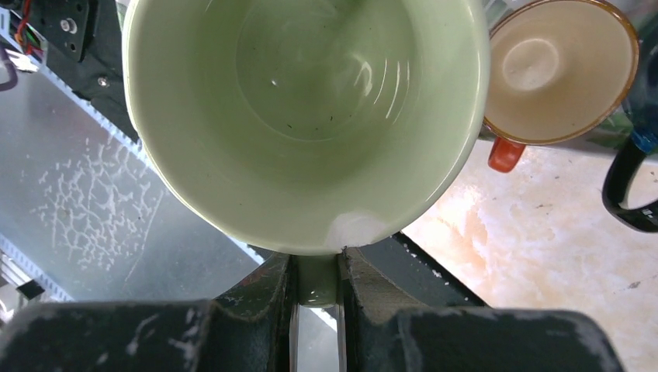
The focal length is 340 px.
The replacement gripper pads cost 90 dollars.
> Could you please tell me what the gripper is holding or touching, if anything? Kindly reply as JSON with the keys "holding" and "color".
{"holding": "cup or bowl", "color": "pale green"}
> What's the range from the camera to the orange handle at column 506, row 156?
17.1 centimetres
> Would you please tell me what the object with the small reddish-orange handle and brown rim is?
It is a mug with a cream-coloured interior.
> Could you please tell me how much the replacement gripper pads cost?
The replacement gripper pads cost 90 dollars.
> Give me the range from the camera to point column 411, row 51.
12.5 centimetres
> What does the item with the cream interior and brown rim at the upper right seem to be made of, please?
It seems to be made of glazed ceramic.
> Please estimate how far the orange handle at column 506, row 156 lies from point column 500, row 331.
16.0 centimetres
